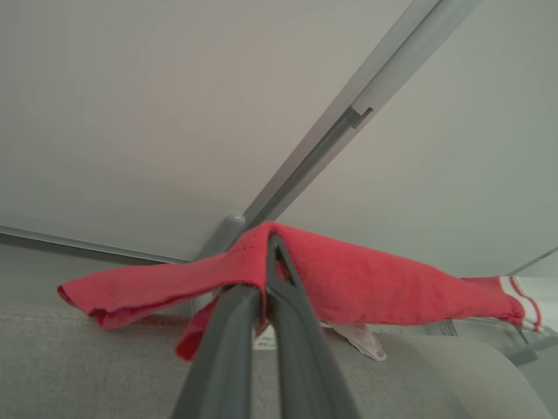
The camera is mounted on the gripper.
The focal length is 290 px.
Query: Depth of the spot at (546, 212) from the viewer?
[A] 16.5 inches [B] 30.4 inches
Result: [B]
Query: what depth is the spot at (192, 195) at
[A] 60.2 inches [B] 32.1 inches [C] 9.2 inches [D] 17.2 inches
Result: [D]
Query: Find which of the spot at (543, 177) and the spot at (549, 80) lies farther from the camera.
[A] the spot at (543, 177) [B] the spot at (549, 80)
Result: [A]
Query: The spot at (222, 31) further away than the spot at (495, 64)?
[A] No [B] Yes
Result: [A]
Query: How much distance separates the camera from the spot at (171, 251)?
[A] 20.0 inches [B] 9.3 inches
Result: [A]
